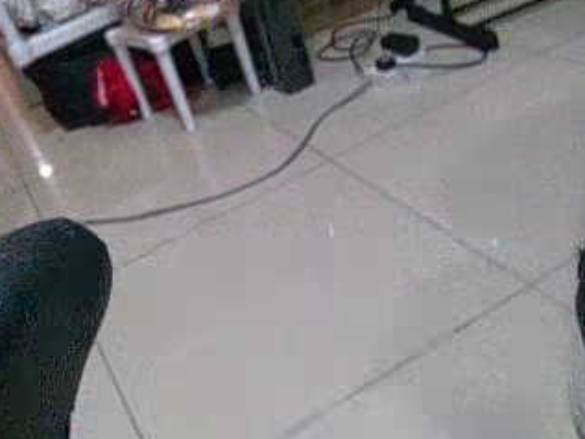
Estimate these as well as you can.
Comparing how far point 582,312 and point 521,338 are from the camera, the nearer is point 582,312.
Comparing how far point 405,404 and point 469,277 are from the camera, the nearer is point 405,404.
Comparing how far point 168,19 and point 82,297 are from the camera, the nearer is point 82,297.
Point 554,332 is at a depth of 98.5 centimetres.
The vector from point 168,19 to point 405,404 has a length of 105.7 centimetres.
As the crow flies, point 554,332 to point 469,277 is 16.4 centimetres.
